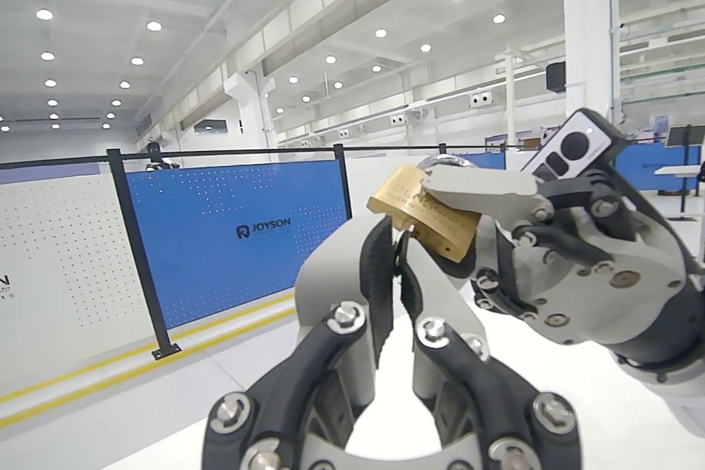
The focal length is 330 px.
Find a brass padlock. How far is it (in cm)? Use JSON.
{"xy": [445, 231], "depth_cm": 13.4}
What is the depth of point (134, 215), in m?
1.687
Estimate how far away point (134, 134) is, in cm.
650.9
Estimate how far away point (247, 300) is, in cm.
218.2
